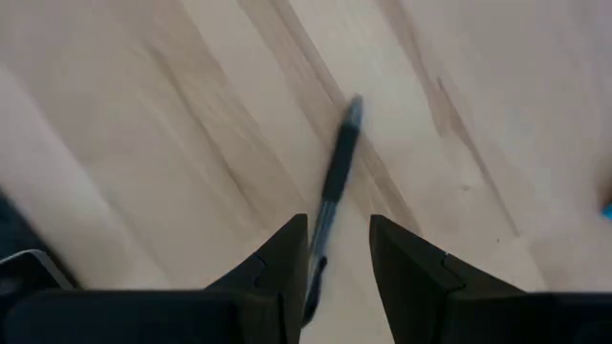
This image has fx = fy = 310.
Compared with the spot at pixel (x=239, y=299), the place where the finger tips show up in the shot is higher.
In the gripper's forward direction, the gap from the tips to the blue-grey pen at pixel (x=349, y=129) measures 6.2 cm.
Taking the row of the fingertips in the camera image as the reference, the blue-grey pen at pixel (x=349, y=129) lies above it.
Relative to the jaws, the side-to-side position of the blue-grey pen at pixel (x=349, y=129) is 1.1 cm right.
